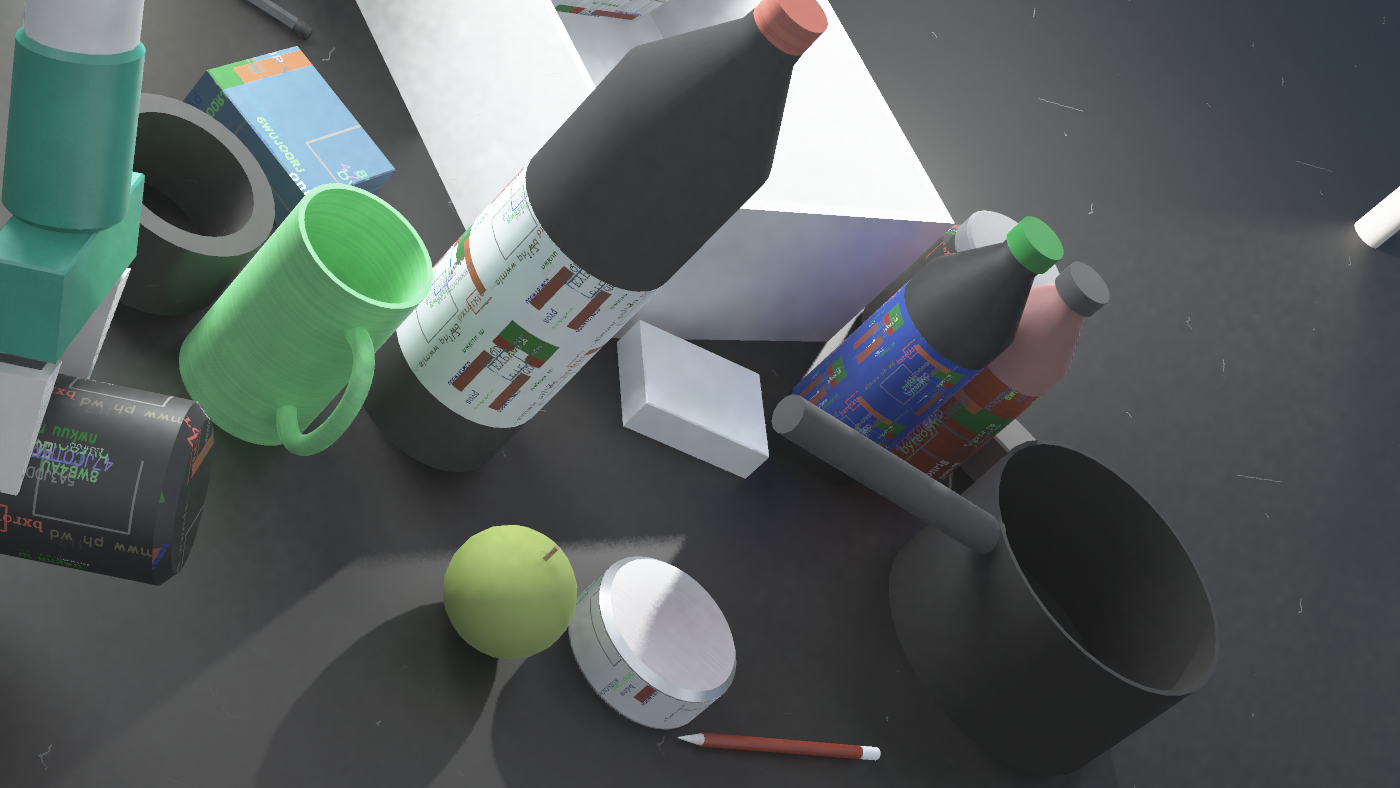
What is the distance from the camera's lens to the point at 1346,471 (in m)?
1.964

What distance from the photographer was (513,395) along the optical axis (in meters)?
1.302

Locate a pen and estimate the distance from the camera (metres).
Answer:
[783, 746], 1.367 metres

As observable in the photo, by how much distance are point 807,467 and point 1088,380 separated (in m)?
0.340

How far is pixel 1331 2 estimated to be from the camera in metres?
2.527

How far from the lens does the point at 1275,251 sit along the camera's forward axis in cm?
211.5

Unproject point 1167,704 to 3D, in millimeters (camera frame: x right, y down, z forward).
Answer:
(258, 172, 1466)

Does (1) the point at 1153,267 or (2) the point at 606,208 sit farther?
(1) the point at 1153,267

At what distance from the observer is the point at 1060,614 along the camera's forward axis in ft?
5.265

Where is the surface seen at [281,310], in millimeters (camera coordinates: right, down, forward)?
(-192, -38, 1214)

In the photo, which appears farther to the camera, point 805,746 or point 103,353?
point 805,746

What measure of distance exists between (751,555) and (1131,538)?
0.842 feet

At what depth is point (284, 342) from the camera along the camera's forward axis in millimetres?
1221

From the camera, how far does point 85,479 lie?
1032mm

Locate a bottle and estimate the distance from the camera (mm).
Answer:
(588, 233), 1231 mm

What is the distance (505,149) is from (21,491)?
476 millimetres

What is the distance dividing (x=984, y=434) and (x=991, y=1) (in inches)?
23.83

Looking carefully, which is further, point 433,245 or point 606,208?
point 433,245

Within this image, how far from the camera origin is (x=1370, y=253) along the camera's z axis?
2230mm
